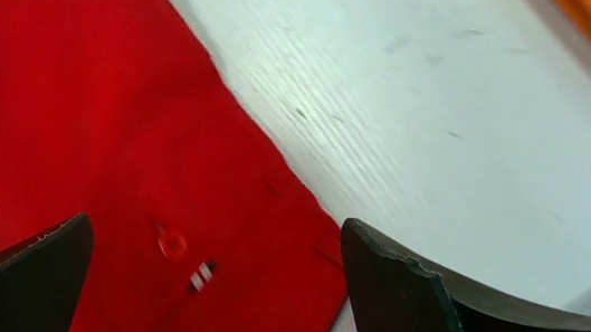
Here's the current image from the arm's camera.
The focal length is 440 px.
[request] How far forward, along the gripper's axis, is the red cloth near 48,92 from the tips of the jaws? Use centimetres. Return JSON.
[reply] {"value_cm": 10.2}
[request] In the left-right direction, how far is the red cloth near 48,92 from the fingers? Use centimetres. Return JSON. Use signs: + is right.
[reply] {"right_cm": -9.4}
